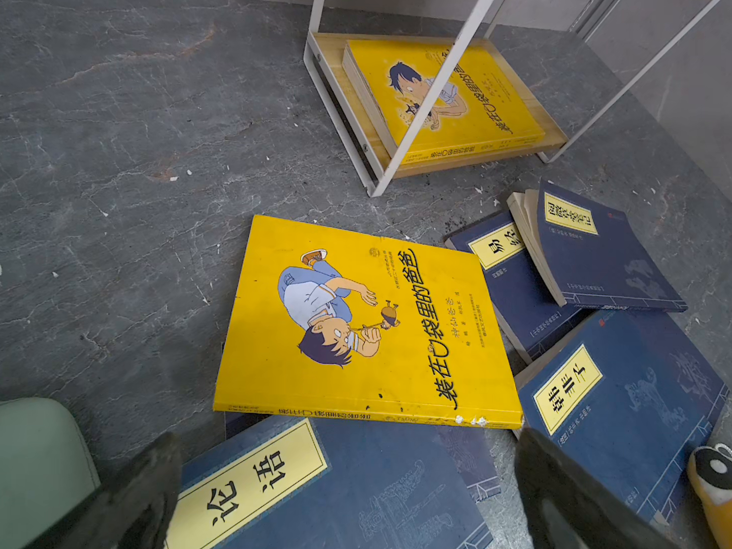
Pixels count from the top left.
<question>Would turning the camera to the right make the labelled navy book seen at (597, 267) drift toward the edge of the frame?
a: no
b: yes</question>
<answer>a: no</answer>
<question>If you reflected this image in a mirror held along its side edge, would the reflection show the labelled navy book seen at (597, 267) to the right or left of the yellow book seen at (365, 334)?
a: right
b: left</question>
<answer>b: left</answer>
